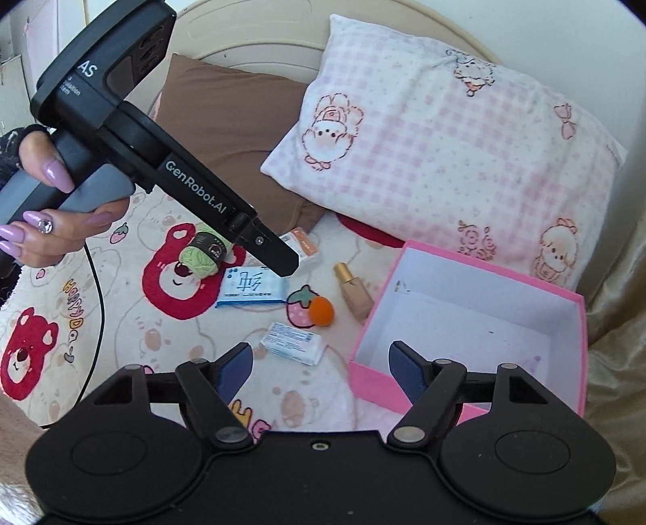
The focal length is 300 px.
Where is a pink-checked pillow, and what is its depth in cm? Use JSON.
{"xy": [424, 141], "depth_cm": 46.1}
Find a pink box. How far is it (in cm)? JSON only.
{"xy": [479, 314], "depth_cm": 43.8}
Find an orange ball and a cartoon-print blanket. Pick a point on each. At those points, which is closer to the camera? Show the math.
Orange ball: pixel (321, 310), depth ≈ 45.0 cm
Cartoon-print blanket: pixel (162, 318), depth ≈ 50.1 cm
Comparison: 45.0 < 50.1
Answer: orange ball
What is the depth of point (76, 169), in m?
0.108
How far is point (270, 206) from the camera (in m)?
0.597
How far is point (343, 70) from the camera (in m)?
0.450
